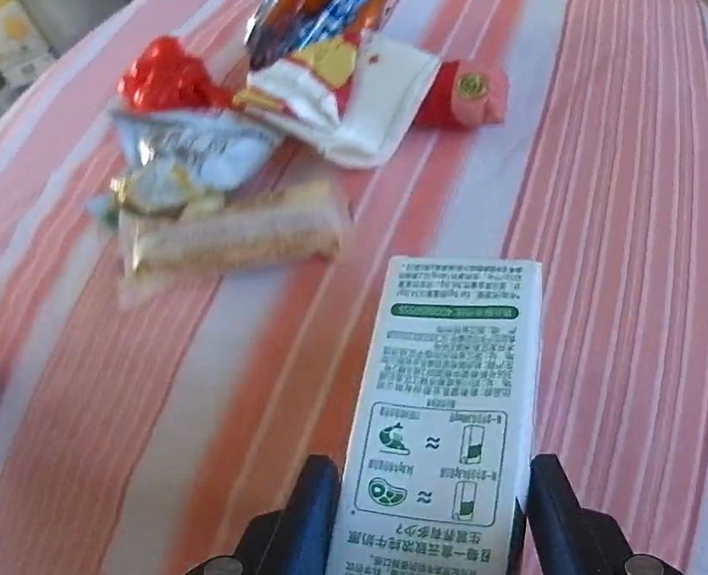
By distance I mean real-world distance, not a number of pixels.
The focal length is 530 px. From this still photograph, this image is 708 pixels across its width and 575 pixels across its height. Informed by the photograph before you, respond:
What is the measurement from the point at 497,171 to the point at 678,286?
0.086 m

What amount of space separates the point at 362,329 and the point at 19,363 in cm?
18.7

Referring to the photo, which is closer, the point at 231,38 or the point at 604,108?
the point at 604,108

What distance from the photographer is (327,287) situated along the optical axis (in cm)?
20.0

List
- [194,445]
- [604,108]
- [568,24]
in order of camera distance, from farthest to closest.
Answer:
[568,24] > [604,108] > [194,445]

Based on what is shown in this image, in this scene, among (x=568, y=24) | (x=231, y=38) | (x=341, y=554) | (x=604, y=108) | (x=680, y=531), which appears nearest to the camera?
(x=341, y=554)

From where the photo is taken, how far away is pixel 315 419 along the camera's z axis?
17.4 cm

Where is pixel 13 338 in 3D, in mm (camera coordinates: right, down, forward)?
(-189, 23, 244)

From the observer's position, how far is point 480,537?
0.089 m

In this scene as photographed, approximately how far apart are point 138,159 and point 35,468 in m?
0.148

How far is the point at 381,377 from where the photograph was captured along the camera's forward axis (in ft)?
0.380

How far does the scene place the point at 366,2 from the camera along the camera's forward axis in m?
0.244

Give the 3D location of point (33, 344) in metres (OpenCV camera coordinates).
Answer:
(-0.168, 0.025, 0.235)

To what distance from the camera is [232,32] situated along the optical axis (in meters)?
0.336

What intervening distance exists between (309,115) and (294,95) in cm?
1.5

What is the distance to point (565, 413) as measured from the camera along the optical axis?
0.492 feet

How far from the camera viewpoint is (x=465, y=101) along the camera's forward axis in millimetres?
209

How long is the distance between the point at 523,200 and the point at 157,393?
0.163 m

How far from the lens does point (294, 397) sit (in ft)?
0.591

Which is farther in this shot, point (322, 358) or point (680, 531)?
point (322, 358)

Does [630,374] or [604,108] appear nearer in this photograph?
[630,374]

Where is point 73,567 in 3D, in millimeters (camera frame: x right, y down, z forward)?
(-119, 108, 169)

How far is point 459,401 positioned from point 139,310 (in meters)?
0.168
